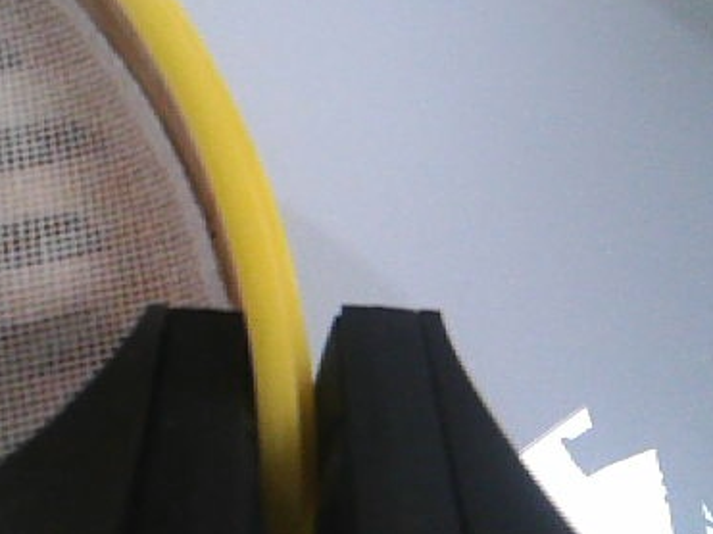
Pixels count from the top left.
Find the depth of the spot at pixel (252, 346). 10.5 centimetres.
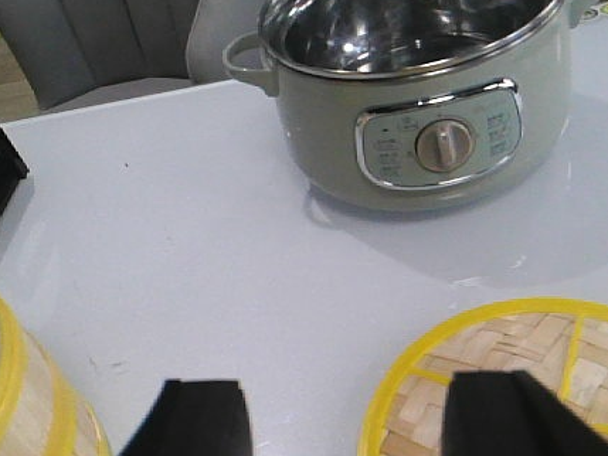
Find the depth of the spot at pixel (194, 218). 64.1 centimetres.
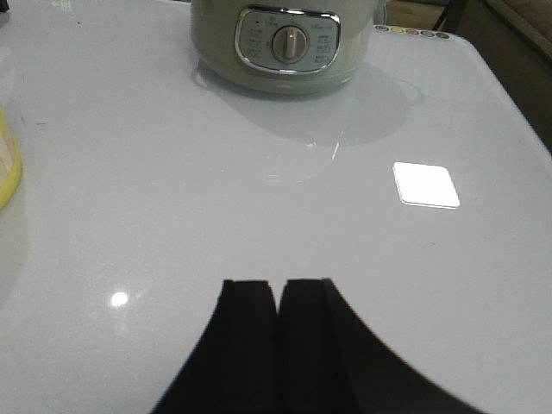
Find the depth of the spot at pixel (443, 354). 32.7 centimetres.
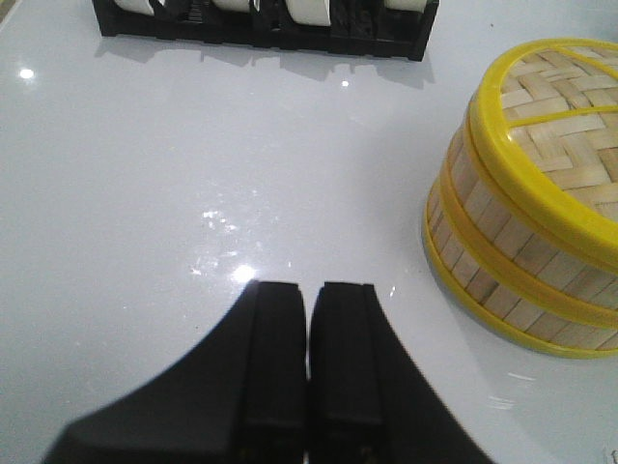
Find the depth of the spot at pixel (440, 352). 37.1 centimetres.
